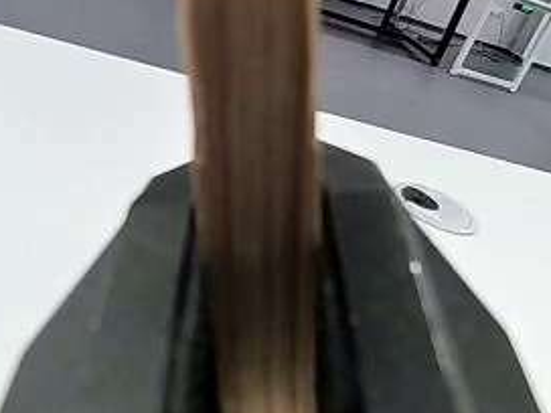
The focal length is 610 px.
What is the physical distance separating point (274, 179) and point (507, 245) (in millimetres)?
472

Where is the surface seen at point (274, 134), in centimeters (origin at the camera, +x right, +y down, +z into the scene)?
(0.0, -0.7, 6.2)

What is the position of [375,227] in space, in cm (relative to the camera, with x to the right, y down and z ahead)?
(1.1, 0.2, 7.0)

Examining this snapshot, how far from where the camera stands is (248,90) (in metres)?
0.060

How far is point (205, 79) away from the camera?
6.0cm

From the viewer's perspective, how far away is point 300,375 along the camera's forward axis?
7.7 centimetres

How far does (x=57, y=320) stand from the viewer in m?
0.062

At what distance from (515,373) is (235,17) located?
0.043 meters

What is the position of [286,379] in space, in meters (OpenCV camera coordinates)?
(0.001, 0.021, 0.077)

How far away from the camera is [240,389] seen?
78 millimetres

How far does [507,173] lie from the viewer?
0.669 metres

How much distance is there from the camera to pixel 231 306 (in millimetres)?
71

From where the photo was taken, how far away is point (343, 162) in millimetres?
80

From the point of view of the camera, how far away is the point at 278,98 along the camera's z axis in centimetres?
6.1

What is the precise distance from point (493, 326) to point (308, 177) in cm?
2.3
